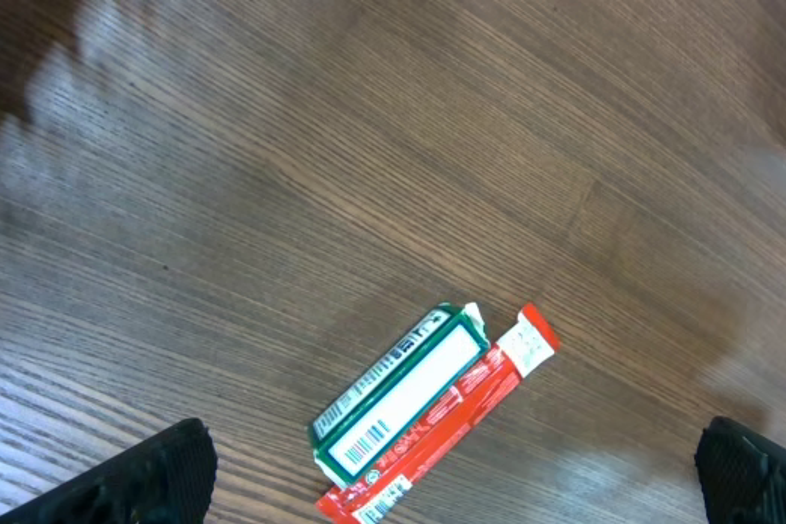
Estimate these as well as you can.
In the approach direction, what's the distance between the fingertips and the green packet at (375, 411) in millimetres? Digits only.

101

Shift needed to aim at the orange barcoded packet at (356, 506), excluding any forward motion in millimetres? Digits only. Positive means right and up.

-52, -143

Please report the left/right offset of the green packet at (375, 411) from the gripper. Report lengths in millimetres. Digits only. Count right as positive.

-37

Along the tool's pointing axis, how far past the tip is the orange barcoded packet at (356, 506) in millimetres? Digits only.

98

